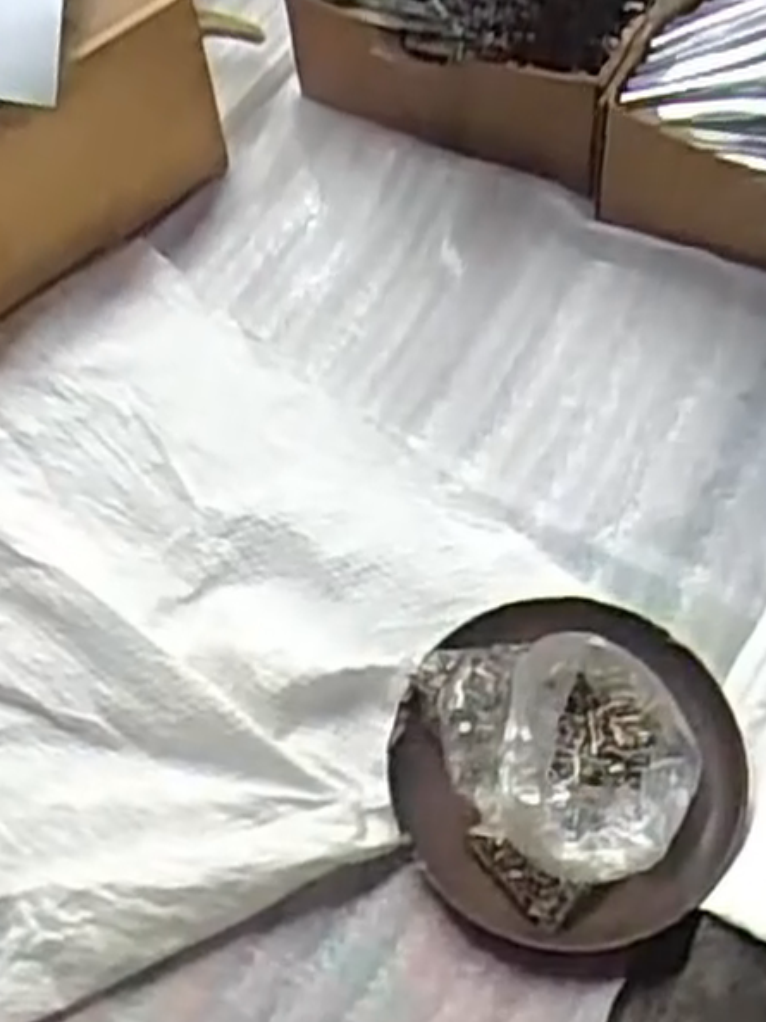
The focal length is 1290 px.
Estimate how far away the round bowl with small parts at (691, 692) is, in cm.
43.3
